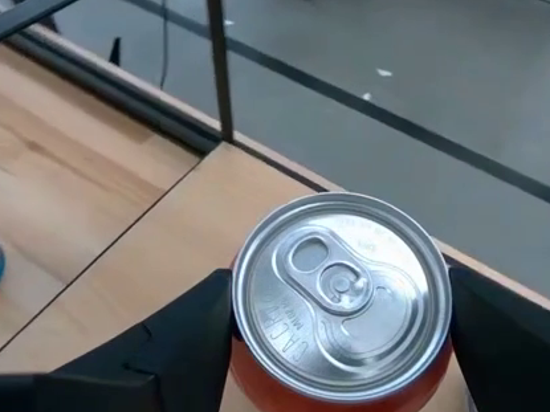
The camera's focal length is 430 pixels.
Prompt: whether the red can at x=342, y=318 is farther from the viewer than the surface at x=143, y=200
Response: No

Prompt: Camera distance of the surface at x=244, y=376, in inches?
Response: 4.1 in

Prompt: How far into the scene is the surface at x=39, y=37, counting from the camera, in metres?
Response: 0.407 m

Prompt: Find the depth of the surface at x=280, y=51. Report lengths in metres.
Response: 1.770 m

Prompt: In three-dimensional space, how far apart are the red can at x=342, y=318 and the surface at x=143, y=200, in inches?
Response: 9.8 in

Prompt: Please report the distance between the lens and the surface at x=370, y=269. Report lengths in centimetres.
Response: 10.8 cm

